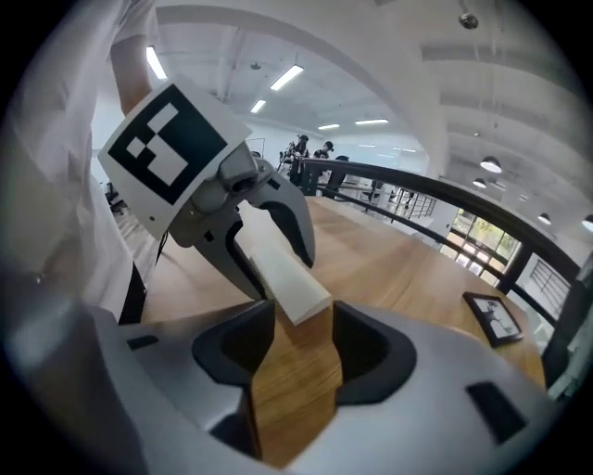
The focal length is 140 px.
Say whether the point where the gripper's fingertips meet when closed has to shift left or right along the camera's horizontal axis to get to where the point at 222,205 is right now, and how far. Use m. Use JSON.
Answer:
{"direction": "left", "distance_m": 0.062}

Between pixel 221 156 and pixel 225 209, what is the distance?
0.047m

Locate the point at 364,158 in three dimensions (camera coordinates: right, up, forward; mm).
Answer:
(2362, 2788, 4552)

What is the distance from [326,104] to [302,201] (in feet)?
19.383

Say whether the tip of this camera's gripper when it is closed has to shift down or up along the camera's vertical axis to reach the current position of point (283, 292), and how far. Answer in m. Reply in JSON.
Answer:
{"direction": "down", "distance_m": 0.029}

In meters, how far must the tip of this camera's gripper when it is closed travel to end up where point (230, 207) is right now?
0.099

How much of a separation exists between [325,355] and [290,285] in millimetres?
99

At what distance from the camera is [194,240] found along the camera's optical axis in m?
0.113

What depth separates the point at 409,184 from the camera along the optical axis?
1.874 feet

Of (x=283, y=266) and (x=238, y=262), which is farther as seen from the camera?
(x=283, y=266)

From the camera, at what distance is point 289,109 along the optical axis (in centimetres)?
414.0

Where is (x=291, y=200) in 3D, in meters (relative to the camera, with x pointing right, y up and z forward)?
(-0.010, 0.034, 0.143)

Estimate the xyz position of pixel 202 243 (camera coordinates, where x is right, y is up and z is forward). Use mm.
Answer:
(-94, -10, 117)

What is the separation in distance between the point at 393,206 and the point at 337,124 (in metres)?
4.238

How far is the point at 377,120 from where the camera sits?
11.705 feet

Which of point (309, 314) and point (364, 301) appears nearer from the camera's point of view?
point (309, 314)

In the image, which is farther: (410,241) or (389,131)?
(389,131)

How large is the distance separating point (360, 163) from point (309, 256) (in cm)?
86.7

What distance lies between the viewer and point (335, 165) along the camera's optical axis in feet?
3.130

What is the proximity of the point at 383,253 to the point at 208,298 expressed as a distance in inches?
16.04

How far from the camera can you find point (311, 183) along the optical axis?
120.1 cm

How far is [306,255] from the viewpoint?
0.159 m

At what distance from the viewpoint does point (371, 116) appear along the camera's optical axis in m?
3.590

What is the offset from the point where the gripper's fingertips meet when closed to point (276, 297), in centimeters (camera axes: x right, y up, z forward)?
(-2.7, -3.6, 7.6)

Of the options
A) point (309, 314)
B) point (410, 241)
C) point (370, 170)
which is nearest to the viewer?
point (309, 314)

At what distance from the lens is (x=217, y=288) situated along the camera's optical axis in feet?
0.629

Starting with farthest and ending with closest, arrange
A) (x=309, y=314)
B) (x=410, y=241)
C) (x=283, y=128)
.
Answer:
1. (x=283, y=128)
2. (x=410, y=241)
3. (x=309, y=314)
